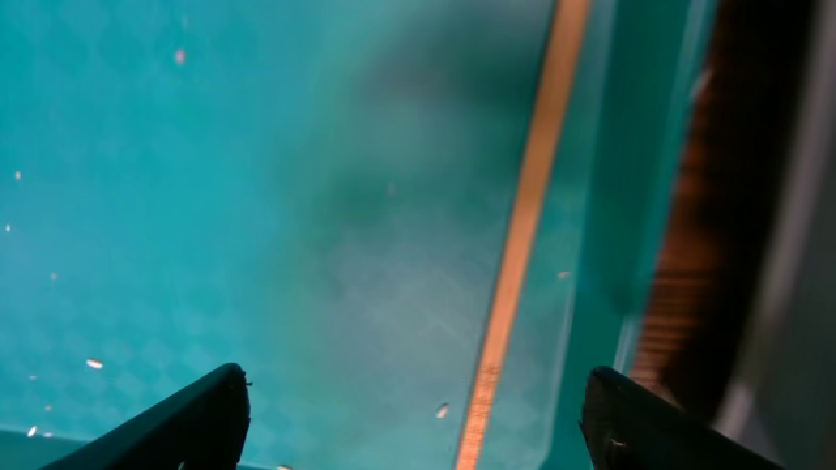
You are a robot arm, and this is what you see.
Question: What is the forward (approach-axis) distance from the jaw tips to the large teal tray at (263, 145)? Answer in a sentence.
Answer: For the fingertips to be even with the large teal tray, the arm must advance 4.9 cm.

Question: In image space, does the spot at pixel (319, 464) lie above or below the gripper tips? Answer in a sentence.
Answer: The spot at pixel (319, 464) appears below the gripper tips in the frame.

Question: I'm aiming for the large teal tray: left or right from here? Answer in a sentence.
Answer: Relative to the end effector, the large teal tray falls on the left.

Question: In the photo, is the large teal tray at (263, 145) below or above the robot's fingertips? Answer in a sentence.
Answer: In the photo, the large teal tray at (263, 145) is above the robot's fingertips.

